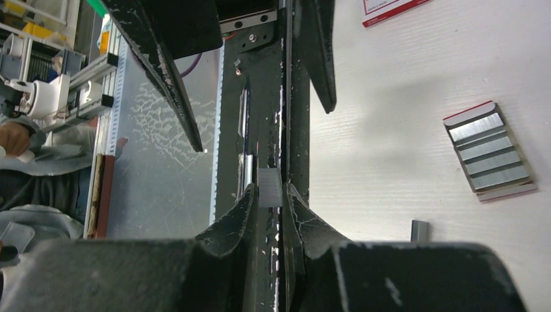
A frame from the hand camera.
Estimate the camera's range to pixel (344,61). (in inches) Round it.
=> Approximately 13 inches.
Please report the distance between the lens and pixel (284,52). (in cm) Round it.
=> Roughly 38 centimetres from the viewpoint.
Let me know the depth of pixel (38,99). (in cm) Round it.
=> That's 78 centimetres.
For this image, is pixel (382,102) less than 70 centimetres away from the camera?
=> yes
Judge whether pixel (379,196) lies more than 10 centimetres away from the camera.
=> yes
